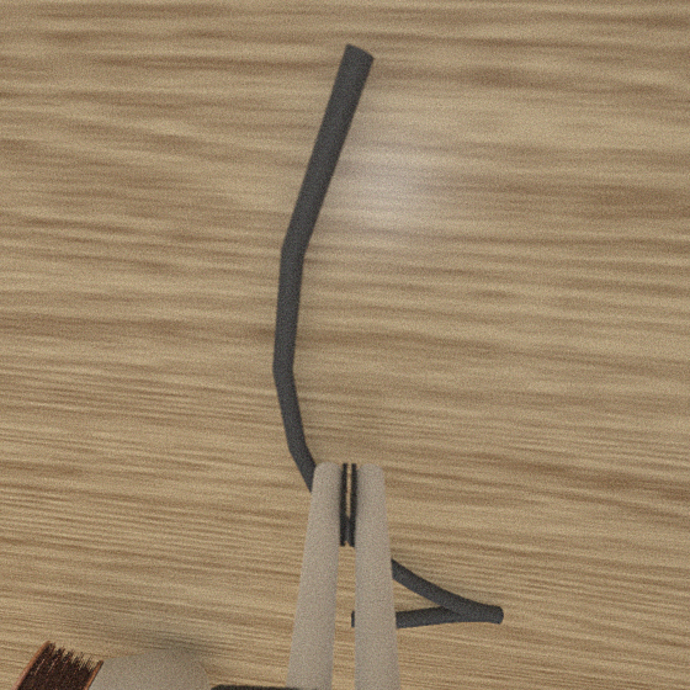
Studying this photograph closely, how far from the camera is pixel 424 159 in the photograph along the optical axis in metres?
0.081

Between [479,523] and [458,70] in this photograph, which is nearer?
[458,70]

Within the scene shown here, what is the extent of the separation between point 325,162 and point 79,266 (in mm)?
70

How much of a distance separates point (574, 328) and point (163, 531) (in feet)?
0.505

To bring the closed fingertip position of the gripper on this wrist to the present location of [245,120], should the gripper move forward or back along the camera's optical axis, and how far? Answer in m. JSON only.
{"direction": "back", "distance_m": 0.027}

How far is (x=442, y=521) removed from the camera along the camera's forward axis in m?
0.128

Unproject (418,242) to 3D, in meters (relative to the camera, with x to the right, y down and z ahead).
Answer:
(0.017, -0.024, 0.088)

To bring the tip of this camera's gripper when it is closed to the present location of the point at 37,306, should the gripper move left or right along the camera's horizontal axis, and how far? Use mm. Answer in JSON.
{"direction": "left", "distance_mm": 86}

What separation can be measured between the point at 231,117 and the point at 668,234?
0.096m

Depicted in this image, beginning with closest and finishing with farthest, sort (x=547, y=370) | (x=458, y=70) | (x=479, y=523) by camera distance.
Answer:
(x=458, y=70)
(x=547, y=370)
(x=479, y=523)

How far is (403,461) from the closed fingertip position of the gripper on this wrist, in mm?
20

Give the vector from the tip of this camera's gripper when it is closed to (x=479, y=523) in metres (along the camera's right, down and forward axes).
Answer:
(0.043, 0.021, 0.019)

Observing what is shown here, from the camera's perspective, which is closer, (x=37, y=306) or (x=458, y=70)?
(x=458, y=70)

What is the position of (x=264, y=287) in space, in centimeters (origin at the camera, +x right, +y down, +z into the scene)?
(-2.0, -1.4, 9.7)

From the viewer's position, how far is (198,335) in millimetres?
105

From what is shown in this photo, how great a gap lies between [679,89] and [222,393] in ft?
0.403

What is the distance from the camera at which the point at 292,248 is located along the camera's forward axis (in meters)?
0.086

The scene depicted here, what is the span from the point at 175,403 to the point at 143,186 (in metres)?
0.061

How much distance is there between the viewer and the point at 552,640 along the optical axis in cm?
15.2

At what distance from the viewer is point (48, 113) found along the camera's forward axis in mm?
84

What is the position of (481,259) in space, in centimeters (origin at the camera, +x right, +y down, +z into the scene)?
(3.1, -2.0, 8.9)

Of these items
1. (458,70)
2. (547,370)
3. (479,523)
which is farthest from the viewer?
(479,523)

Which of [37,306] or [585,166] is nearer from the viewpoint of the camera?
[585,166]

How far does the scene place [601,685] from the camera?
0.535ft

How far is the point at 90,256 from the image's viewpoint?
0.098m

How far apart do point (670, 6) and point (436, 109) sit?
0.134 ft

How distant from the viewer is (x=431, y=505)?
12.6 cm
